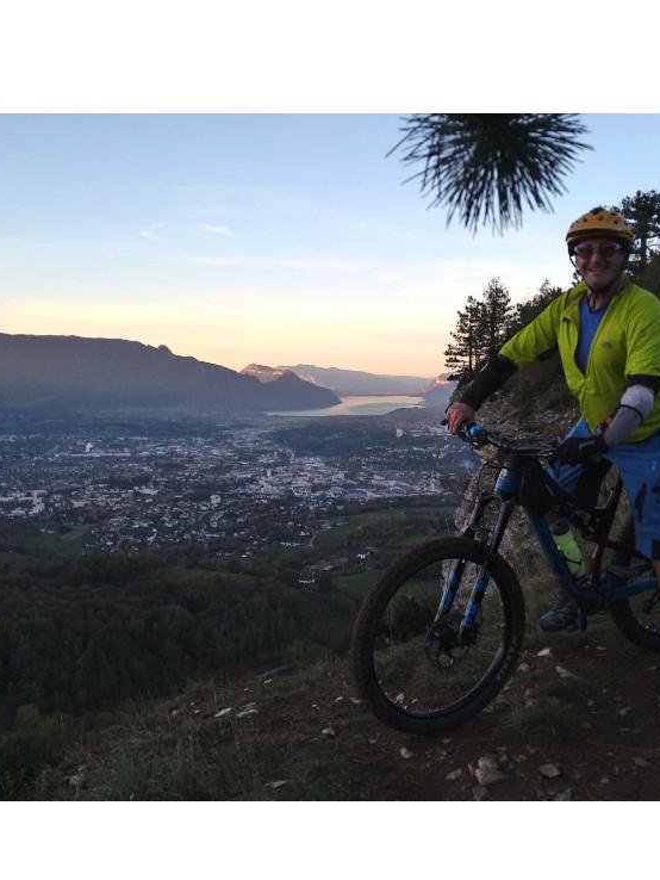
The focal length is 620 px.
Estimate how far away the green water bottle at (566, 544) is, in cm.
331.4
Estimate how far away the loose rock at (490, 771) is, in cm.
264.1
